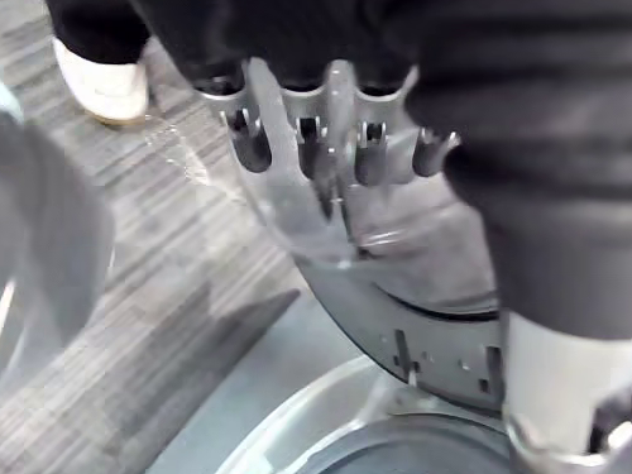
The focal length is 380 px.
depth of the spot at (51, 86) 55.6 cm
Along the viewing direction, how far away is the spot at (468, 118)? 5.8 cm
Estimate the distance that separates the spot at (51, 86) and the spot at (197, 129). 18.6 cm
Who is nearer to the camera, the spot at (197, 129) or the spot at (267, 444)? the spot at (267, 444)
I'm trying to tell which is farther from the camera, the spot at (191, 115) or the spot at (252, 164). the spot at (191, 115)
